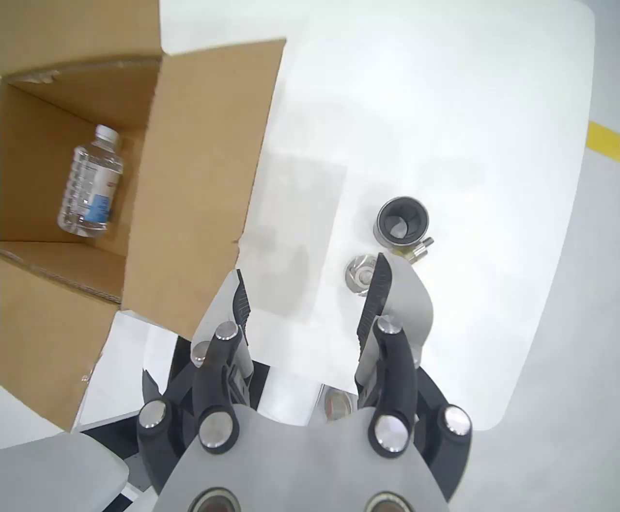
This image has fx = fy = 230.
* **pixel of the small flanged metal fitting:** (358, 272)
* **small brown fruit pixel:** no small brown fruit visible
